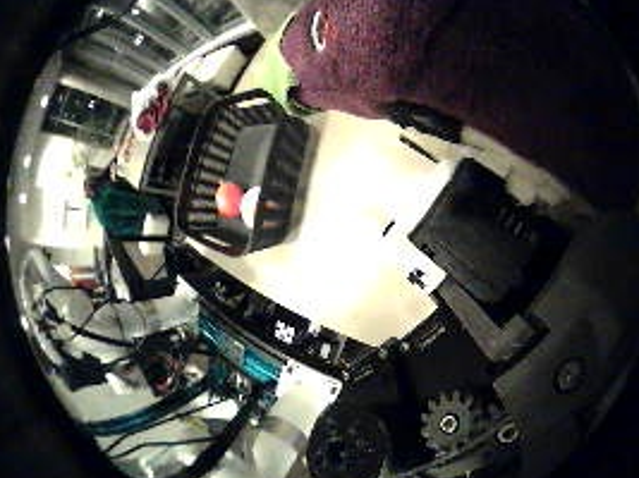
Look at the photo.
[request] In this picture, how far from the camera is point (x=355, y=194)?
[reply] 37.6 cm, roughly.
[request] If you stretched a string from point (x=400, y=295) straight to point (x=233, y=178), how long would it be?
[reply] 54.8 cm
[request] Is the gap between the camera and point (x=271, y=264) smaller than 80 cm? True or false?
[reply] True.
